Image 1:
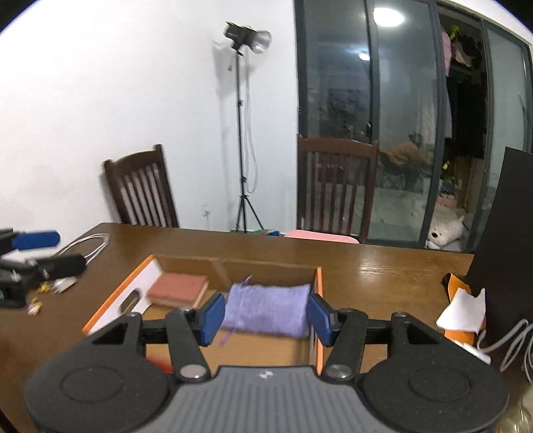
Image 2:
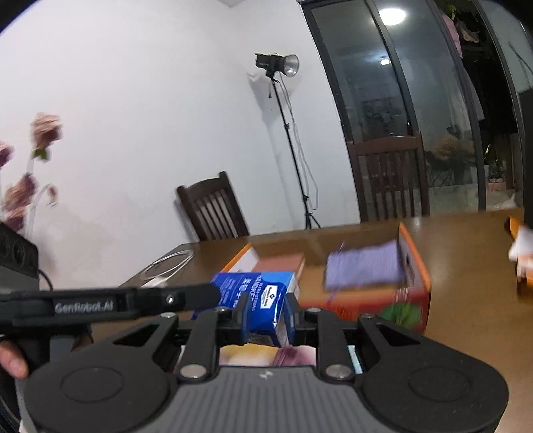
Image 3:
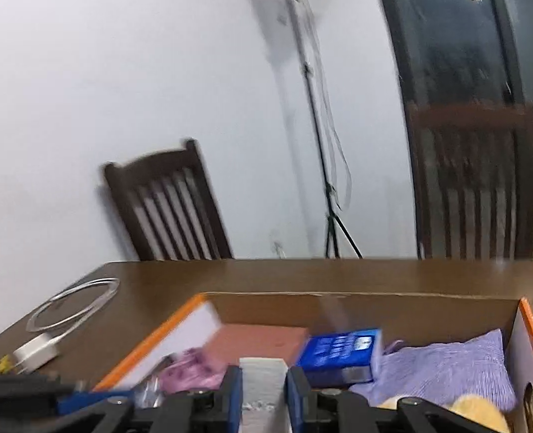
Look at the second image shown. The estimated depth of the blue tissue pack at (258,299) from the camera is 150 millimeters.
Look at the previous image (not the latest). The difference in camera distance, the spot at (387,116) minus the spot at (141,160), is 801 millimeters.
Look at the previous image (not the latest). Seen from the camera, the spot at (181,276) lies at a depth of 668 millimeters.
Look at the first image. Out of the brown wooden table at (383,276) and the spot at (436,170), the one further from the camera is the spot at (436,170).
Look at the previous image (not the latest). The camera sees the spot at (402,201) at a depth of 1311 millimeters.
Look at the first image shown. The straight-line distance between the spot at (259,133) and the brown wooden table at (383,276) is 1598 millimeters.
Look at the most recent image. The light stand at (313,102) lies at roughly 1641 millimeters from the camera.
